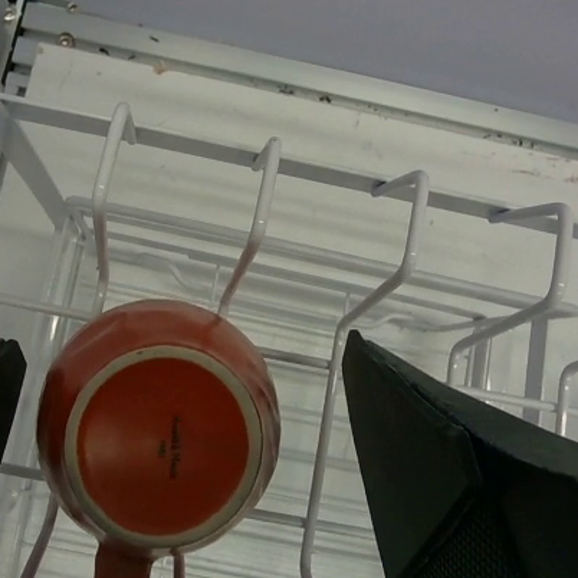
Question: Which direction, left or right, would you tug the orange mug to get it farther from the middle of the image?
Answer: left

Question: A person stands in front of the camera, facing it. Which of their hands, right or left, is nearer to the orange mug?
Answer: right

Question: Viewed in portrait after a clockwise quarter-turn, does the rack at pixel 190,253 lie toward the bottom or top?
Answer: top

